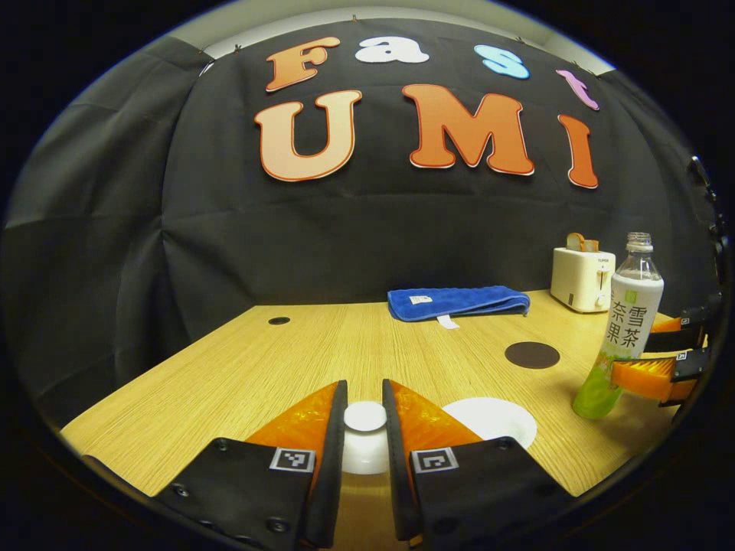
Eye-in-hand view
- Straight-line distance, the lid at (366, 416) to the spot at pixel (222, 369)?
(A) 51.2 centimetres
(B) 32.2 centimetres
- (B) 32.2 centimetres
- Tell me if the spot at pixel (449, 454) is nearer to the camera than 10 centimetres.
(A) Yes
(B) No
- (A) Yes
- How much distance separates the camera from the lid at (366, 416)?
(A) 41.3 centimetres
(B) 25.9 centimetres
(C) 10.2 centimetres
(D) 16.2 centimetres
- (C) 10.2 centimetres
- is the spot at pixel (357, 397) nearer to camera compared to the spot at pixel (222, 210)
(A) Yes
(B) No
- (A) Yes
- Given the spot at pixel (222, 369) and the spot at pixel (323, 438), return the one farther from the camera.
(A) the spot at pixel (222, 369)
(B) the spot at pixel (323, 438)
- (A) the spot at pixel (222, 369)
- Please report the distance between the lens and the spot at pixel (407, 455).
(A) 6.8 centimetres
(B) 3.5 centimetres
- (A) 6.8 centimetres
